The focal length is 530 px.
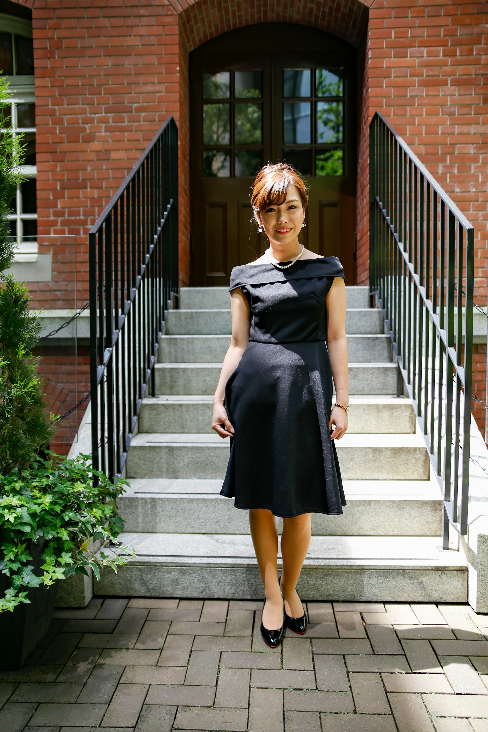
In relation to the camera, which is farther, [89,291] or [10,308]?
[89,291]

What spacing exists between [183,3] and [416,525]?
13.7 ft

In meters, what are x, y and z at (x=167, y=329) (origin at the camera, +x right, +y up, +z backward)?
(-0.54, 0.26, -3.72)

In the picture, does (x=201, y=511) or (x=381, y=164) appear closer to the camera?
(x=201, y=511)

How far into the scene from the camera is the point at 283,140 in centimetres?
486

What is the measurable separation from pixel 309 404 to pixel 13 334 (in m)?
1.18

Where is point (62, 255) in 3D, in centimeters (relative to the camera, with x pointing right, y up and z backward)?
(-113, 69, -331)

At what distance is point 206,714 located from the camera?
163 cm

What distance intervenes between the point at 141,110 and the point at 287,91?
1399 millimetres

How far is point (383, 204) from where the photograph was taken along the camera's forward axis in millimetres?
3777

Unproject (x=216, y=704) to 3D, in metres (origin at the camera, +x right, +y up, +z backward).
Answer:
(-0.09, -1.07, -1.67)

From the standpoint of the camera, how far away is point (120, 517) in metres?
2.34

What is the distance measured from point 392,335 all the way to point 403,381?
13.0 inches

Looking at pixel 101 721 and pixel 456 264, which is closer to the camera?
pixel 101 721

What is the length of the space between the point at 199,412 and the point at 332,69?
3.54 m

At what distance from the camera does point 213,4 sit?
169 inches

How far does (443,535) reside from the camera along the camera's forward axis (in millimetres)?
2373

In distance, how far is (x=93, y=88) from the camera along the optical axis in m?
4.26

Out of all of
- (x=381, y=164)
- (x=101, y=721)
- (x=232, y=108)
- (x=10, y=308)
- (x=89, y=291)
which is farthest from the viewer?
(x=232, y=108)

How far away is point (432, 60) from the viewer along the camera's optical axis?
4.14m

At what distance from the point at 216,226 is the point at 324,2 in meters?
1.98

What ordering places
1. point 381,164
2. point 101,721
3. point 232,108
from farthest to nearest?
1. point 232,108
2. point 381,164
3. point 101,721

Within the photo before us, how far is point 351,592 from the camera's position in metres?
2.25
